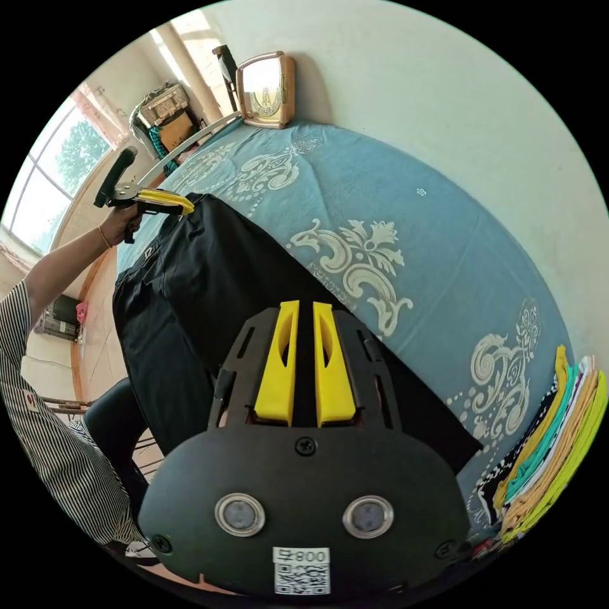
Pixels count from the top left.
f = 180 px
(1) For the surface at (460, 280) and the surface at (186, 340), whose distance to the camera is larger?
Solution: The surface at (186, 340).
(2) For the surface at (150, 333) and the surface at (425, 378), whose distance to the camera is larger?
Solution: The surface at (150, 333).
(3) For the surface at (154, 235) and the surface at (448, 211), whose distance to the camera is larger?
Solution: The surface at (154, 235).
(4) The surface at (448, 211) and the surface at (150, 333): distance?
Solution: Around 87.6 cm.
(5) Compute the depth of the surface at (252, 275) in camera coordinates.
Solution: Around 36.7 cm.
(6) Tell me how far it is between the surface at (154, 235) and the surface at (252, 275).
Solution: Around 57.4 cm.
